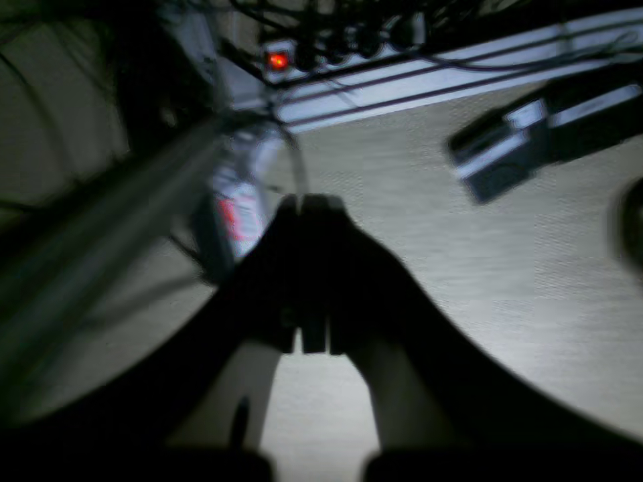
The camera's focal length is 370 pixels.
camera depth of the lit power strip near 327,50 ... 0.47 metres.
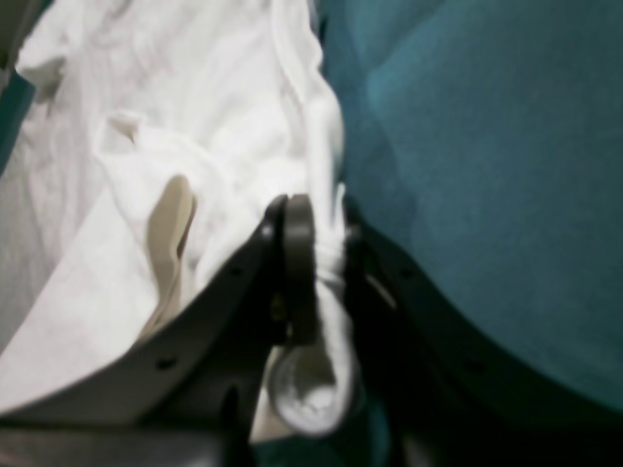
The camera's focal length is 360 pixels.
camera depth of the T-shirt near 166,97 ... 0.19 metres.
